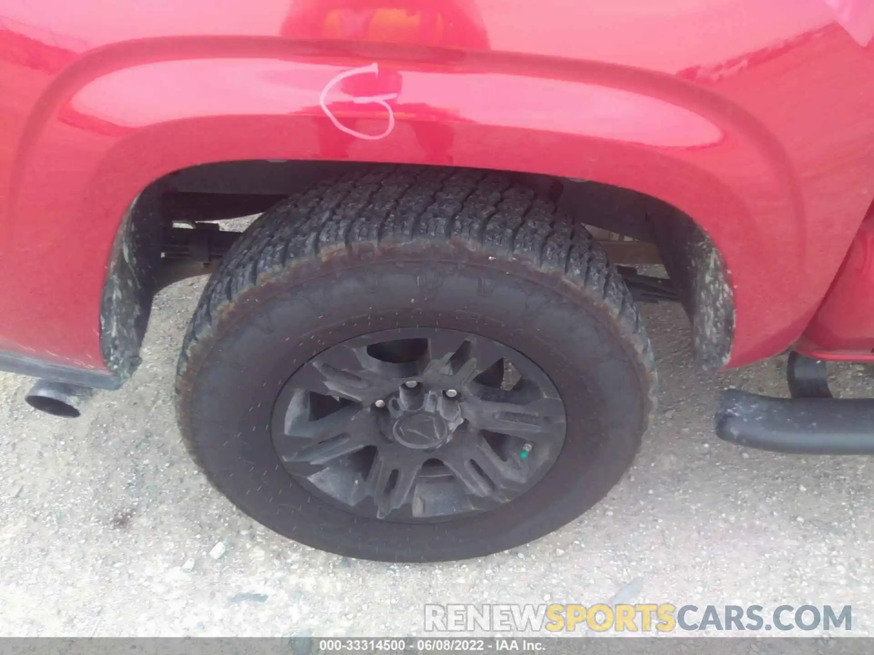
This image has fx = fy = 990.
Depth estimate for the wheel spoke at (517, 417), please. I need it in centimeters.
153.9 cm.
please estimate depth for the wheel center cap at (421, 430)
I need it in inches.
Estimated at 60.2 in.
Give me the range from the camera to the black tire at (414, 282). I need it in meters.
1.363 m.
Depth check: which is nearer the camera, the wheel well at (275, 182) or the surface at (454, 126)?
It looks like the surface at (454, 126) is nearer.
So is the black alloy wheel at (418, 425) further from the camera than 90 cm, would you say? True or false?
True.
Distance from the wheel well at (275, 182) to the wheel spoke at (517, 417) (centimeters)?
I'd say 53.4 cm.
